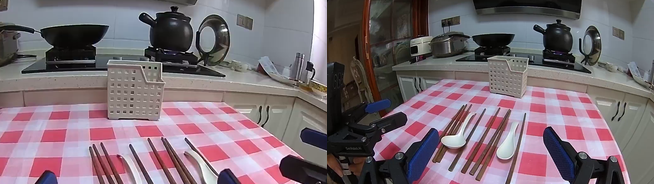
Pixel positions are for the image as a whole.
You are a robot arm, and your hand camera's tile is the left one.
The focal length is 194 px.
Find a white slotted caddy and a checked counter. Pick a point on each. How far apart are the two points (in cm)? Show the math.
White slotted caddy: at (135, 90), depth ≈ 48.3 cm
Checked counter: at (19, 131), depth ≈ 41.2 cm
Difference in the image plane ≈ 30.2 cm
Depth difference = 48.3 - 41.2 = 7.1 cm
Distance = √(difference in the image plane² + depth difference²) = √(30.2² + 7.1²) = 31.0 cm
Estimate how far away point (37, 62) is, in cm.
73.6
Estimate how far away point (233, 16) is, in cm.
117.2
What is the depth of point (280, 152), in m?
0.40
